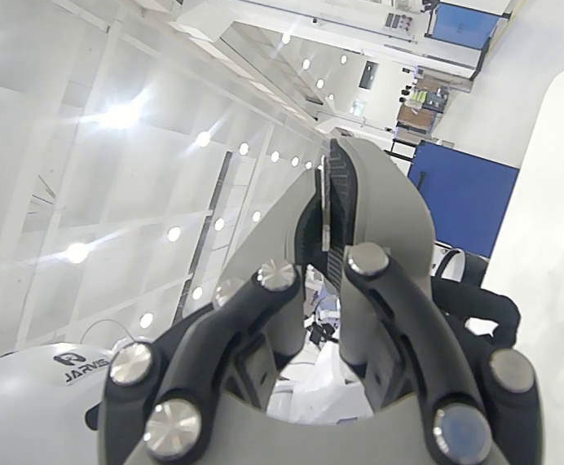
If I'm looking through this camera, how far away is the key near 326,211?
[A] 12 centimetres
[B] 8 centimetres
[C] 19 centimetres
A

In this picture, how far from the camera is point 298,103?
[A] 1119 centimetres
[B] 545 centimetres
B

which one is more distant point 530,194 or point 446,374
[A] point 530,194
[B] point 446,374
A

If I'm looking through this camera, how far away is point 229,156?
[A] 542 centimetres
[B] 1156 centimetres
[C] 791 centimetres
A

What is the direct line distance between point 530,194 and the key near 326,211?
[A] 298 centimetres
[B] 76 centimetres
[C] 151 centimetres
B

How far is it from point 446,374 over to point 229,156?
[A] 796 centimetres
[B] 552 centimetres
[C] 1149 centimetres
B

